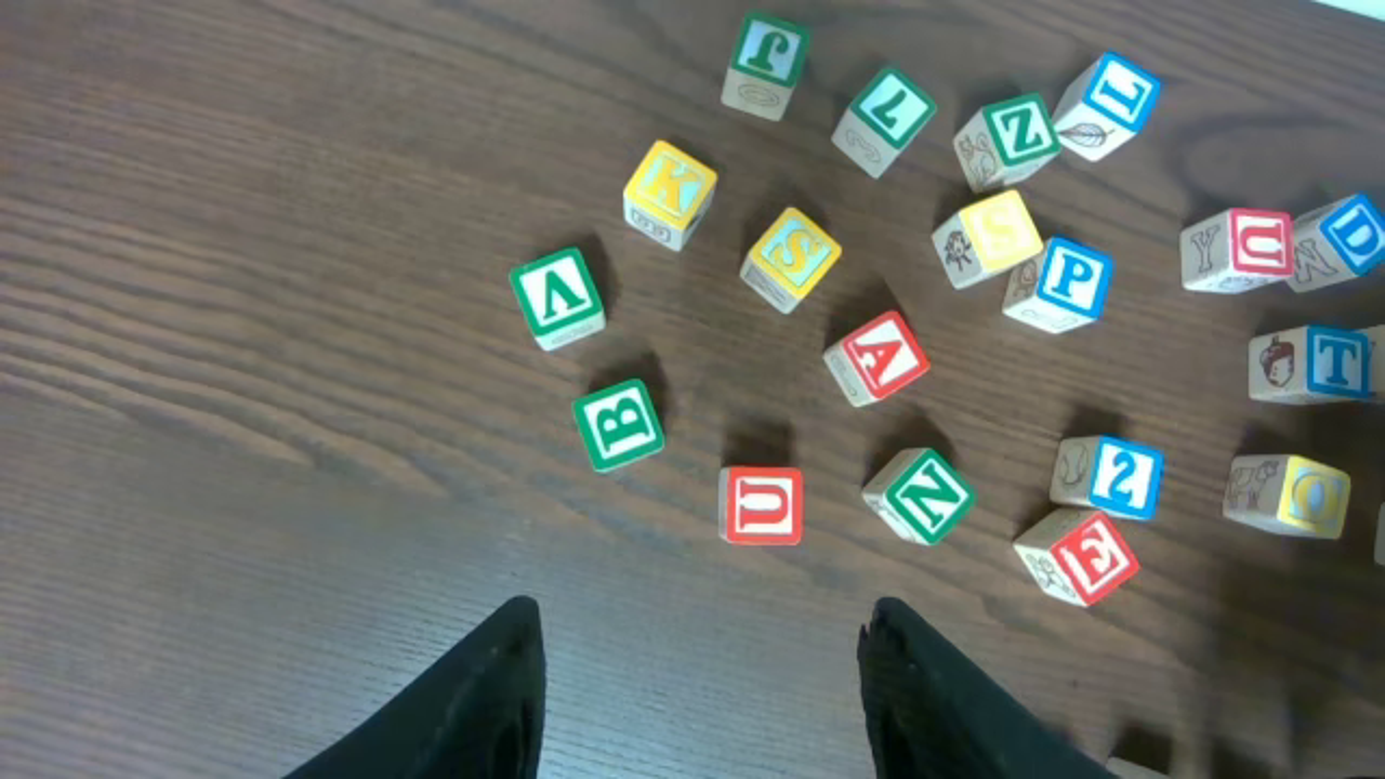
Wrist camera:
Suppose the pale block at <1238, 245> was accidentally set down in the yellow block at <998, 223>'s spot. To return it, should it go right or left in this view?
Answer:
right
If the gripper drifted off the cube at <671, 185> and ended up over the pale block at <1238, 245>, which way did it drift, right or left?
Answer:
right
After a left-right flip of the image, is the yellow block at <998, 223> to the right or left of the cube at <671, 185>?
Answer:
left
